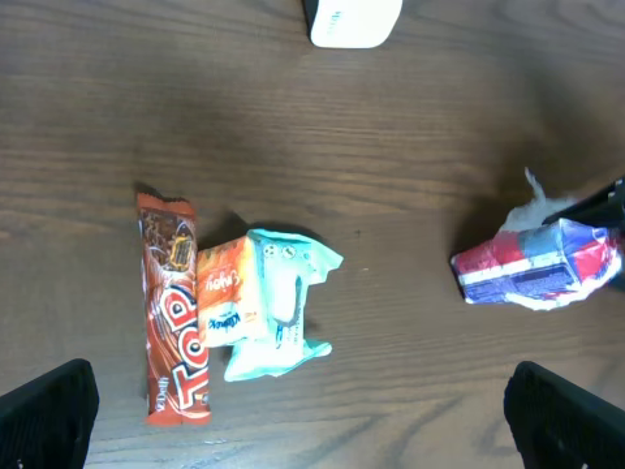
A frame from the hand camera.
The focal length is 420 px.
I'm wondering how far the surface at (600,300) is from the surface at (7,150). Measure in millimeters. Just the number.
604
From where this photo was taken, how far away is the surface at (27,365)? Measure in millimeters. Just the number.
300
Camera-to-surface at (67,373) range? Measure in millimeters. Just the number.
87
How much farther off is the surface at (529,89) than the surface at (7,150)? Measure in millimeters. Just the number.
200
